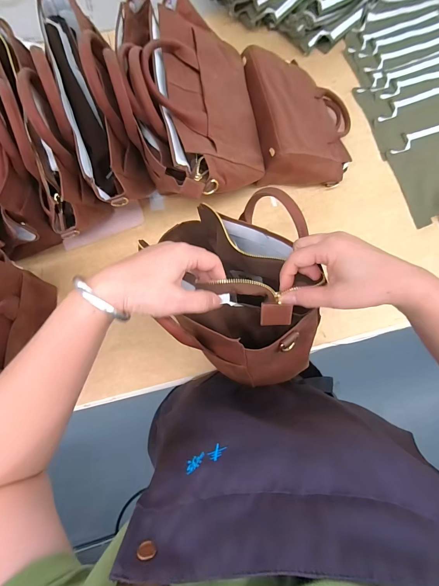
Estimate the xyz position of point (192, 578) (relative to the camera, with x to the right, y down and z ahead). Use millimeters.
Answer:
(-15, 157, 156)

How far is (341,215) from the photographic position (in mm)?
618

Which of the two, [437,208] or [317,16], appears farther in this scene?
[317,16]

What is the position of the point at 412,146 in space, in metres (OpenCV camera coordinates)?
(0.442, -0.337, 0.648)

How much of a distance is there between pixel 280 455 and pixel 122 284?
0.182m

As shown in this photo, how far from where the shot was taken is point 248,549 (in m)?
0.160

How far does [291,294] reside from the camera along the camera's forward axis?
29.6 cm

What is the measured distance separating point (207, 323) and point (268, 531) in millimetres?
199

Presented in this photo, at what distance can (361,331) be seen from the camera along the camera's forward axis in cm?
58.7

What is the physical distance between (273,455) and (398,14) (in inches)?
40.73

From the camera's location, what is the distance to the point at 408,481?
195 mm

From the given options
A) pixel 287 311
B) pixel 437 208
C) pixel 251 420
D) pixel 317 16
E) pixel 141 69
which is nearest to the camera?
pixel 251 420

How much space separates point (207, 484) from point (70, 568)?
0.100m

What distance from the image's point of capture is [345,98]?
0.666m

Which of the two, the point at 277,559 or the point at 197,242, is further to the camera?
the point at 197,242

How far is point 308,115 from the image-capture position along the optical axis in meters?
0.582

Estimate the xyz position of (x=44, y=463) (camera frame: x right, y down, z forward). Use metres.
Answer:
(-0.154, 0.149, 0.247)

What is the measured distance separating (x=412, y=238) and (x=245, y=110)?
44.2 centimetres

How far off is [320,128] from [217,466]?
0.651 meters

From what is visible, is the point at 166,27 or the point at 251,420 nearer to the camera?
the point at 251,420

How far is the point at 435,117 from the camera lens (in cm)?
65.6

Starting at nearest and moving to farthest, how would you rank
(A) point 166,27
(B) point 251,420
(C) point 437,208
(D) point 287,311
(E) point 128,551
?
1. (E) point 128,551
2. (B) point 251,420
3. (D) point 287,311
4. (A) point 166,27
5. (C) point 437,208

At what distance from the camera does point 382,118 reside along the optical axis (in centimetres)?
65.8
